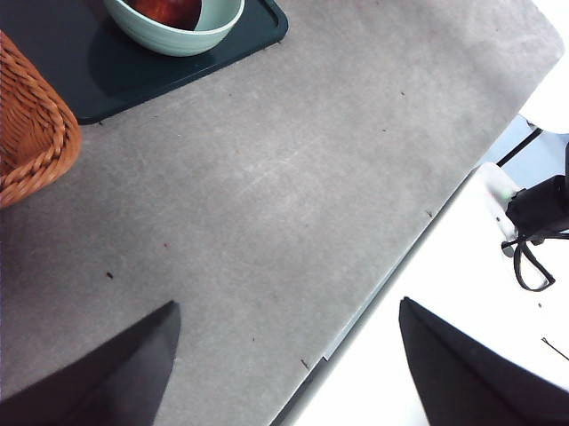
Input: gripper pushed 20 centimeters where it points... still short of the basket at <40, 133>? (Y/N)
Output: N
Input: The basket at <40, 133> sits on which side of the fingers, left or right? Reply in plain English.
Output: The basket at <40, 133> lies to the gripper's left.
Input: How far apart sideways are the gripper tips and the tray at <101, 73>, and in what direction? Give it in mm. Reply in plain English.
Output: Lining my fingers up with the tray at <101, 73> takes a sideways move of 156 millimeters left.
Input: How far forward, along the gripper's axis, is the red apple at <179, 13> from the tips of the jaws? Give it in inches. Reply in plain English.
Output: Depth-wise, along the approach, the red apple at <179, 13> lies in front of the fingers by 10.6 inches.
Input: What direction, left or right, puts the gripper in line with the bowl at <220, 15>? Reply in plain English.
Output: The side of the gripper that the bowl at <220, 15> is on is the left.
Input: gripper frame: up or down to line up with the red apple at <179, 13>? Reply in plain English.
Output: In the tool frame, the vertical direction toward the red apple at <179, 13> is up.
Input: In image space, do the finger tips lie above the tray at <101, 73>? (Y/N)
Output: N.
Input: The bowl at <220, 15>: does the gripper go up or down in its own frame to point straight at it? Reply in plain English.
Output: To aim directly at the bowl at <220, 15>, the end effector must shift, in its own frame, up.
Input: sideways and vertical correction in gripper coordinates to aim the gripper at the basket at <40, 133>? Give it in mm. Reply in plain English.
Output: To center the basket at <40, 133> on the tool axis, the gripper moves 154 millimeters left and 30 millimeters up.
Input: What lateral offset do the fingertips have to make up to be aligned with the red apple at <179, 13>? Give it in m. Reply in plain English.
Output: Measured left/right from the fingertips, the red apple at <179, 13> sits 0.094 meters left.
